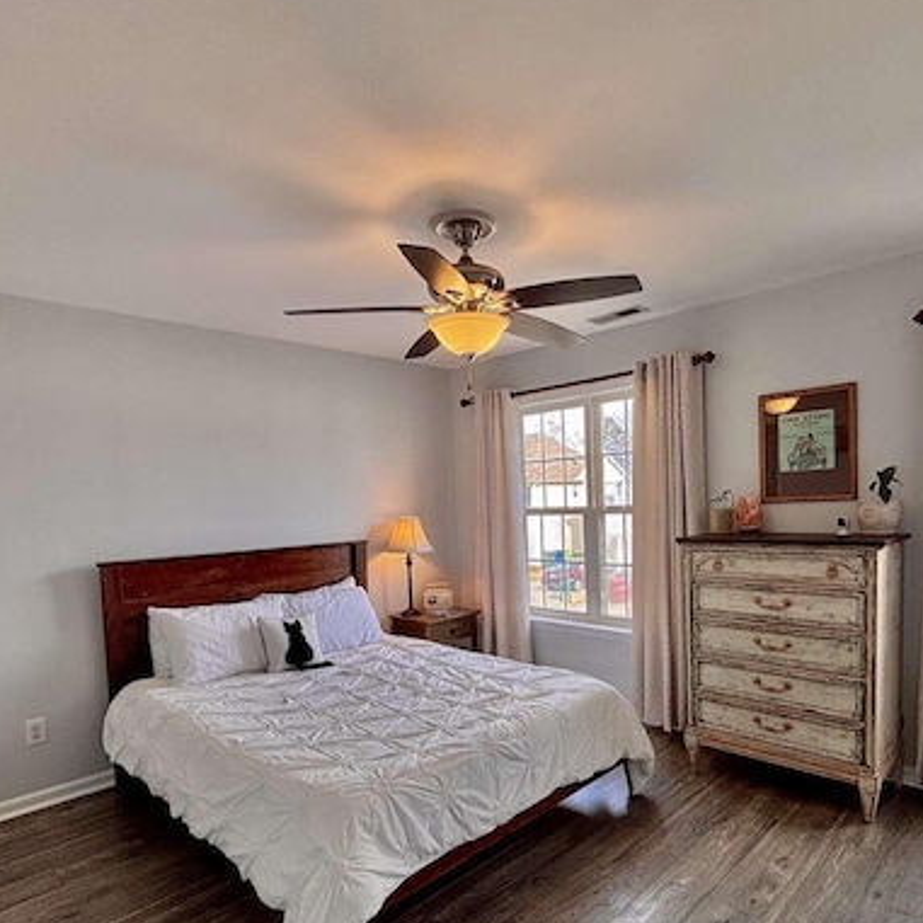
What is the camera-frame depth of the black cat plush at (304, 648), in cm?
345.3
